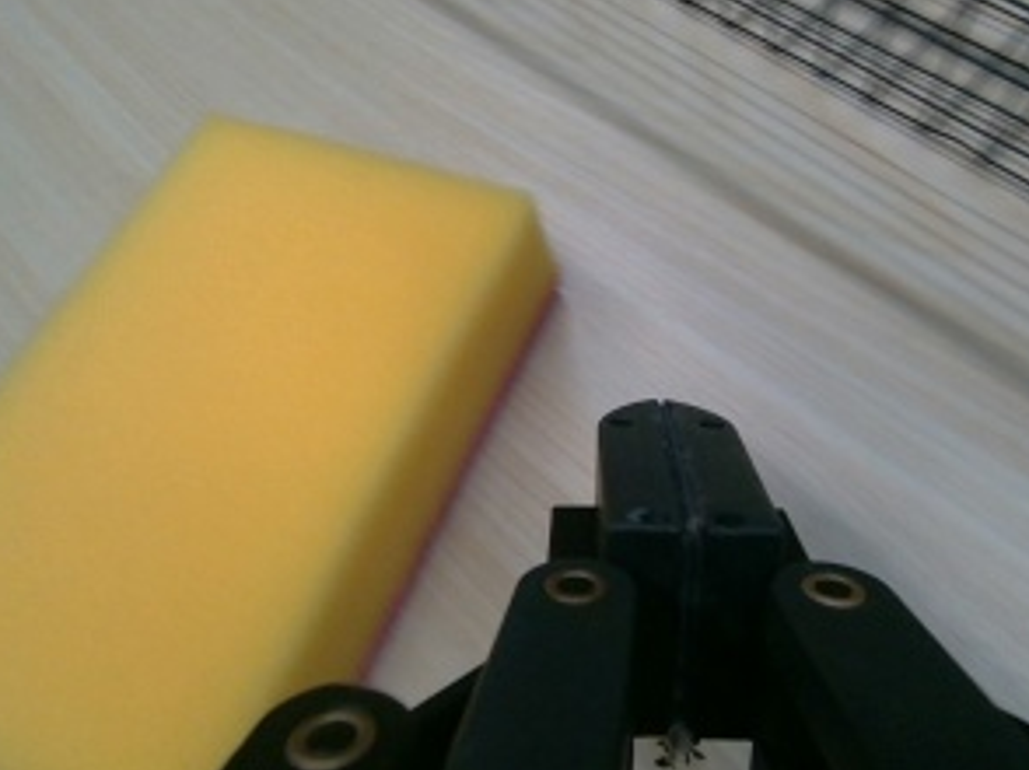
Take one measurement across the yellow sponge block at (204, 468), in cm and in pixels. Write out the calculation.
Physical size ≈ 7.7 cm
Opposite edges: (42, 337), (387, 617)
Apparent size = √((387 - 42)² + (617 - 337)²) = 444 px
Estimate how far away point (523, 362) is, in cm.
14.7
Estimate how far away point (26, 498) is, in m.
0.118
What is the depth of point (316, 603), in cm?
10.9
